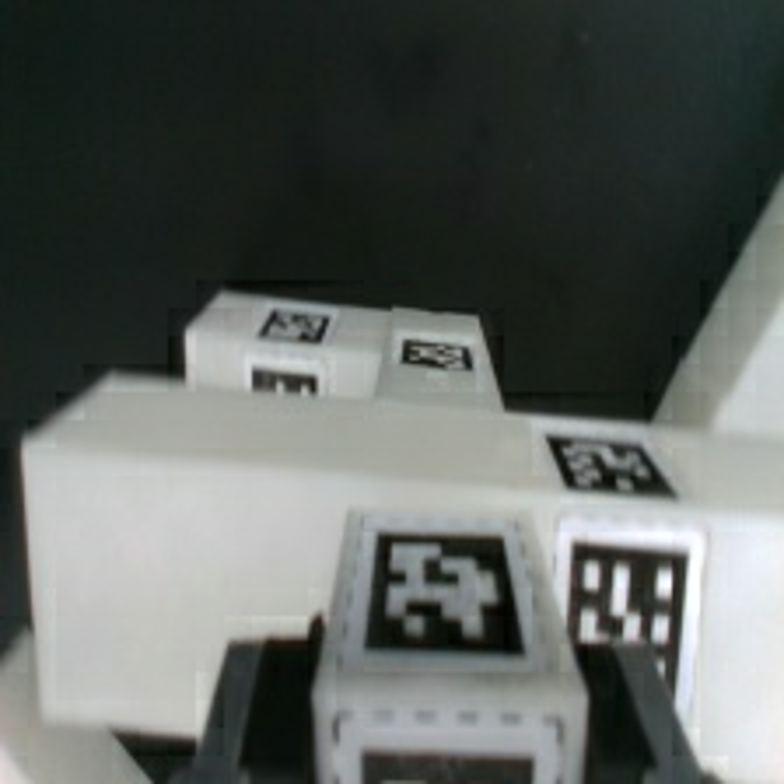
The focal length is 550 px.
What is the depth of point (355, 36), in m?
0.186
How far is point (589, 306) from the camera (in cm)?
19.2
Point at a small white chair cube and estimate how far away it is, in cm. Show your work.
Position in the image: (239, 341)
Endpoints: (186, 337), (378, 353)
Size in the image = √((378 − 186)² + (353 − 337)²) = 193 px
Real size ≈ 5.6 cm
Depth = focal length × real size ÷ size in the image = 550 × 5.6 ÷ 193 = 16.0 cm
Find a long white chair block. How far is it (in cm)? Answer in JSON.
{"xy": [169, 523], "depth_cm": 10.3}
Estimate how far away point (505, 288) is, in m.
0.193
